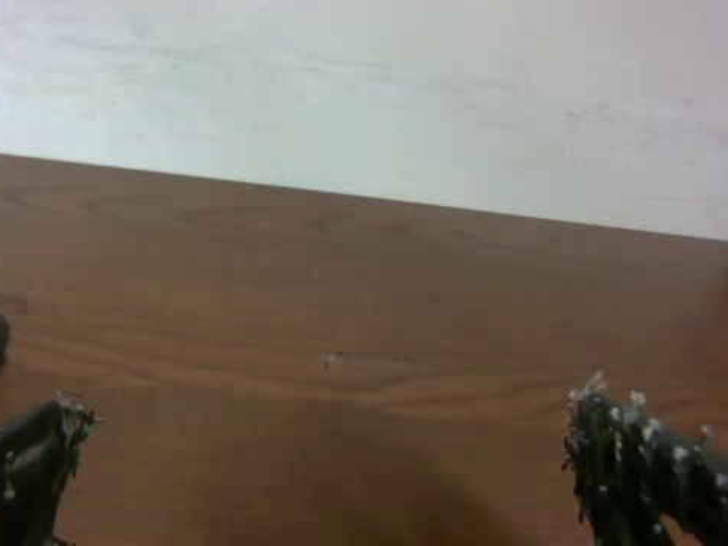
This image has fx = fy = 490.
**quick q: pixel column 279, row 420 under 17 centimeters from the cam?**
nope

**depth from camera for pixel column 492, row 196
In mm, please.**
630 millimeters

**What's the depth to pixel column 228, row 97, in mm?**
549 millimeters

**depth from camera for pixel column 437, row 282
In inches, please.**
18.7 inches

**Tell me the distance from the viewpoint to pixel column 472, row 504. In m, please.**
0.279 meters

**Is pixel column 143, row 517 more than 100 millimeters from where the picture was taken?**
yep

